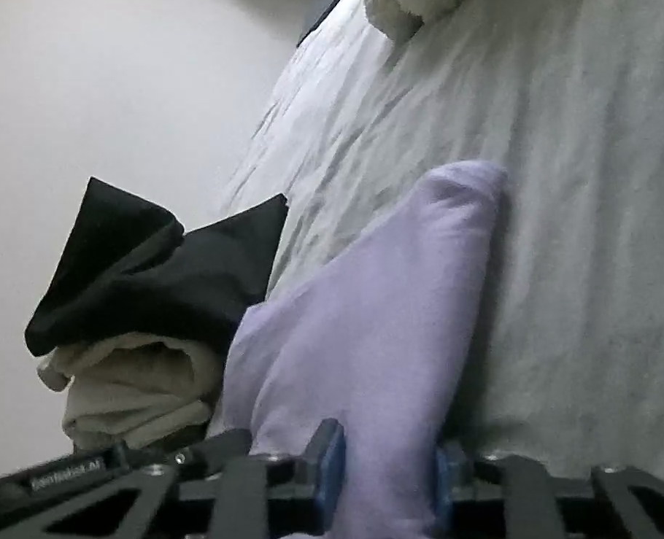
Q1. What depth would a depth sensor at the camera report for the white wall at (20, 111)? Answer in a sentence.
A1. It's about 60 in away.

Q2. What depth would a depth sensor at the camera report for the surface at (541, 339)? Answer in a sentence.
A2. The camera is 5 in from the surface at (541, 339).

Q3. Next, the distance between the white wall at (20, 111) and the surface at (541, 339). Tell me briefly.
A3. Around 73 in, point to point.

